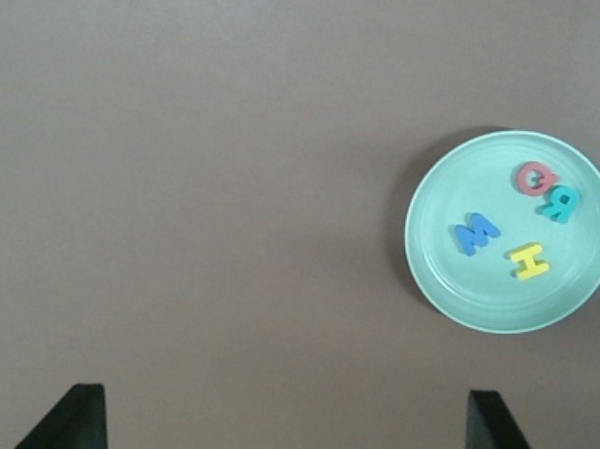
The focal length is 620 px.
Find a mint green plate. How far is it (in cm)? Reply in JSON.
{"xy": [477, 291], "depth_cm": 61.3}
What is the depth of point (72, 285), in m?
0.635
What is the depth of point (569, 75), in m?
0.576
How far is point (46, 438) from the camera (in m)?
0.122
